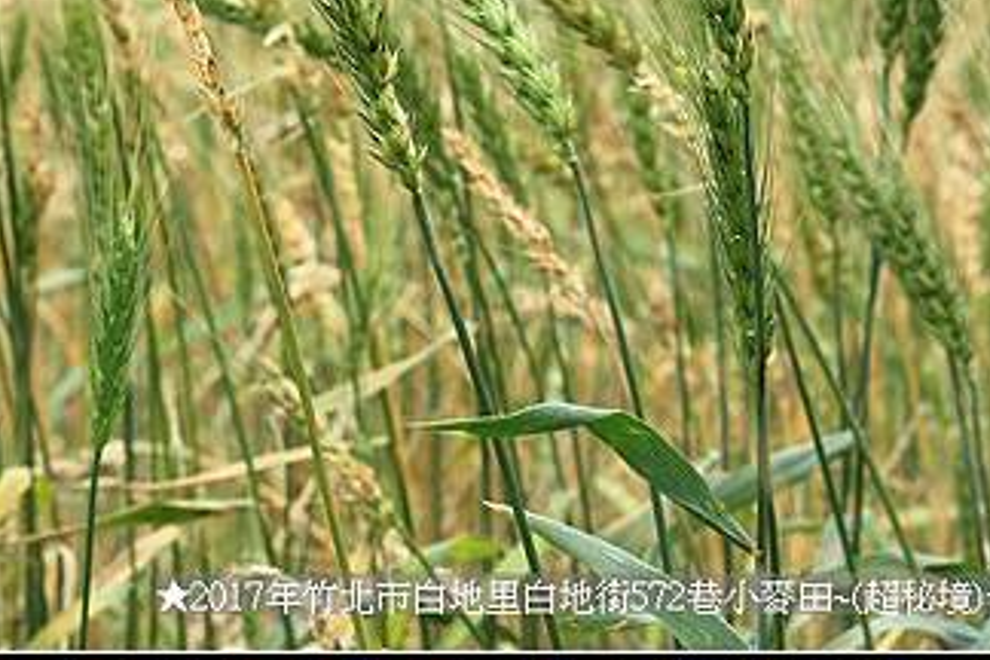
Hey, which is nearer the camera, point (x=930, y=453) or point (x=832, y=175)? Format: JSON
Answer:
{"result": "point (x=832, y=175)"}
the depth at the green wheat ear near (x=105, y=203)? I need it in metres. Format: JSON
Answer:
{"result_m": 1.25}
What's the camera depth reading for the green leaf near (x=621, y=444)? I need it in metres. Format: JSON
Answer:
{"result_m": 1.18}
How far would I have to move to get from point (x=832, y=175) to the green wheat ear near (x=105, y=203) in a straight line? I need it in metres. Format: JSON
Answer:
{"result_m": 0.29}
